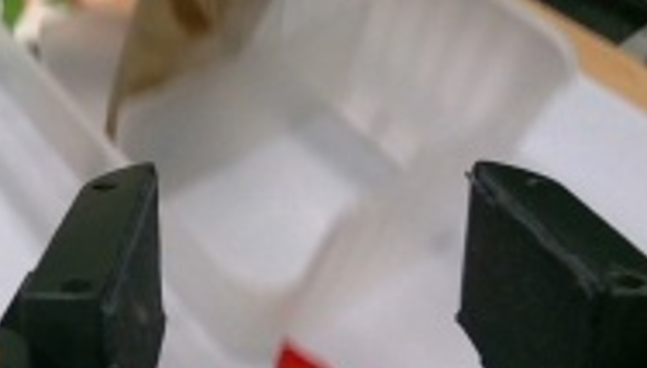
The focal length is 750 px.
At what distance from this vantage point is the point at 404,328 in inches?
11.21

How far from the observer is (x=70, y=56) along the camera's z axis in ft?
0.918

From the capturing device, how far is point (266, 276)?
0.946ft

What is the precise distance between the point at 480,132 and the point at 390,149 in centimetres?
10.8

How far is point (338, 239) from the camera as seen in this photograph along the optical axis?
0.212 metres

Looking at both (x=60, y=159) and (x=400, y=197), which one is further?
(x=60, y=159)

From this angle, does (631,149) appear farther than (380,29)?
Yes

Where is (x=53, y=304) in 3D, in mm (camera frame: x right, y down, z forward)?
(-25, 11, 68)

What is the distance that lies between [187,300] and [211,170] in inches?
2.82

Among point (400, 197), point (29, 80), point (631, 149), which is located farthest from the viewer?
point (631, 149)

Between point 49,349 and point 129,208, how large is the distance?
0.023 meters

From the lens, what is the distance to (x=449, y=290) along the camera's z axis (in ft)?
0.988

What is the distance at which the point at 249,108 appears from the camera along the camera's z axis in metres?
0.303

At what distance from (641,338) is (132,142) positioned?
0.217 m

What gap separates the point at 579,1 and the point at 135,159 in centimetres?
171.4

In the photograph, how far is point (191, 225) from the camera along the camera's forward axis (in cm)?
29.5

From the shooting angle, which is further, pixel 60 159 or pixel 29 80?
pixel 60 159

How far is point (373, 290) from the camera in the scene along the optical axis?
0.293 meters

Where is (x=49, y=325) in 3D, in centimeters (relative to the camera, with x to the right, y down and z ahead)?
(-2.6, 1.3, 6.8)

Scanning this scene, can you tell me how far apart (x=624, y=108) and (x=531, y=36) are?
6.08 inches

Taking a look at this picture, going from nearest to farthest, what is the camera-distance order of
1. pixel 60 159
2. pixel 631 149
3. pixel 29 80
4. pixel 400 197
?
pixel 400 197 → pixel 29 80 → pixel 60 159 → pixel 631 149

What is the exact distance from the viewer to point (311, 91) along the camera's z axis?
33.2 centimetres

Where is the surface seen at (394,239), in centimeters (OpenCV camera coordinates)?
(2.3, 1.9, 26.0)
